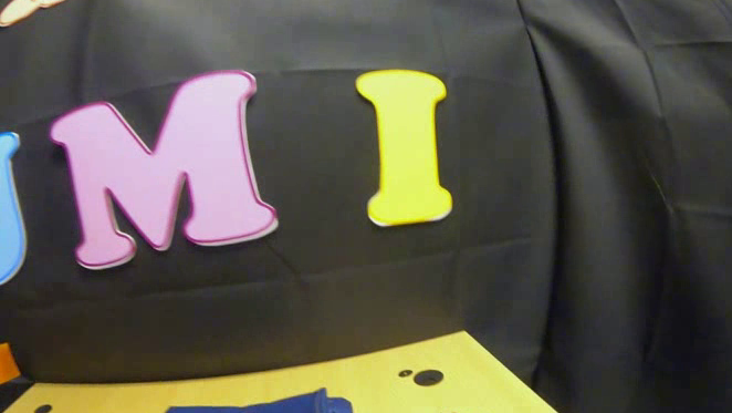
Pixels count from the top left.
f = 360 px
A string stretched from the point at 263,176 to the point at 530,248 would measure 59.5cm.
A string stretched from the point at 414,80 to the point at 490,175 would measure 26.6cm.
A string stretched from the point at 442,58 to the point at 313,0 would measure 29.6cm.
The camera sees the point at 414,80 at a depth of 65.8cm.
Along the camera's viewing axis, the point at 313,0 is 61.2cm out.
